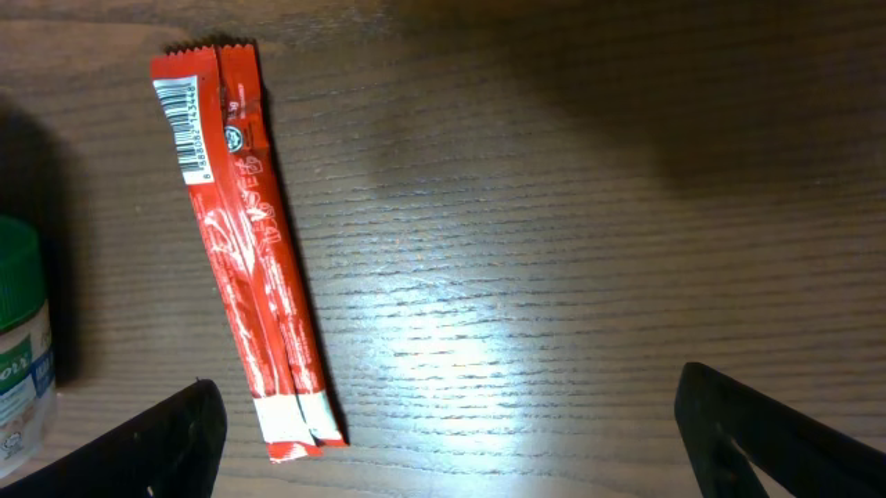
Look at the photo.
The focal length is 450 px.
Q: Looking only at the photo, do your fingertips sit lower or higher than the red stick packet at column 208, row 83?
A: Lower
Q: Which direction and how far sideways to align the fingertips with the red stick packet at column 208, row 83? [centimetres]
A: Left: 7.0 centimetres
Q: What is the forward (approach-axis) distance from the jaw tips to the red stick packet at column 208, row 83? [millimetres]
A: 72 millimetres
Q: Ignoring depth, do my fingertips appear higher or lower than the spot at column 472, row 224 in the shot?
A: Lower
